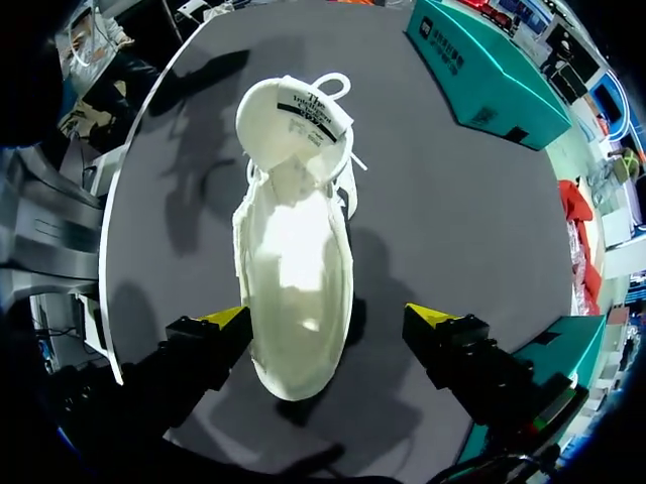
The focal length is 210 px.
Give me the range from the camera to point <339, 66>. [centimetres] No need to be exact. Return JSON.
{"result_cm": 30}

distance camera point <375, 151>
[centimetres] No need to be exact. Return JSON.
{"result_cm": 26}

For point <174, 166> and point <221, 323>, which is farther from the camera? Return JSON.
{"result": "point <174, 166>"}

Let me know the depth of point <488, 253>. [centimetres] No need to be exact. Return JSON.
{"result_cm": 24}

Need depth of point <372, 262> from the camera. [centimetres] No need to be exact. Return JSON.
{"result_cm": 23}

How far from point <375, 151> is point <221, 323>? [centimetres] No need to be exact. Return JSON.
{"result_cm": 26}

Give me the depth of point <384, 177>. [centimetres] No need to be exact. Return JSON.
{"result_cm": 25}

